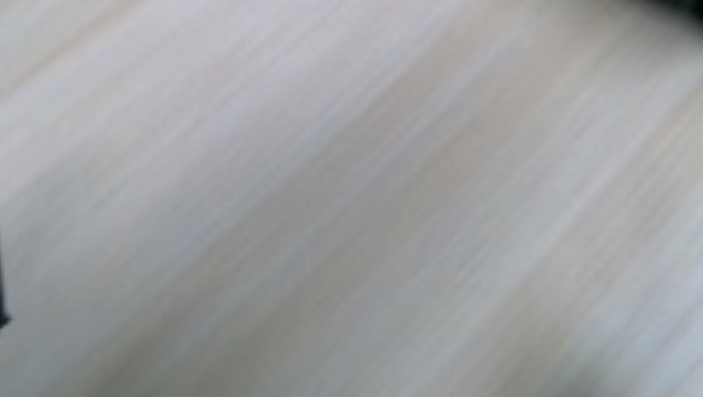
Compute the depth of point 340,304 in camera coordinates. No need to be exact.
About 0.12 m

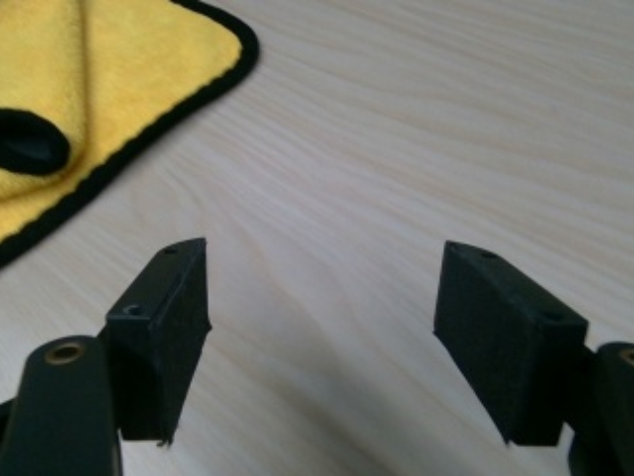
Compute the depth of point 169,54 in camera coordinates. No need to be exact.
About 0.23 m

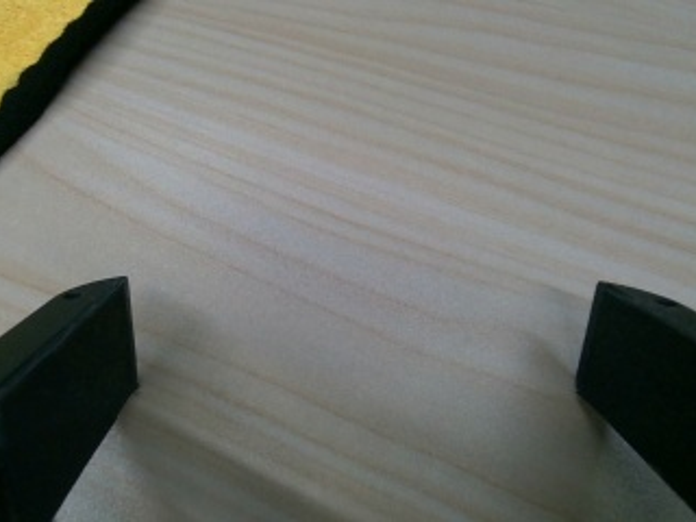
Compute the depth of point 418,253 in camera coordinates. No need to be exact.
About 0.11 m

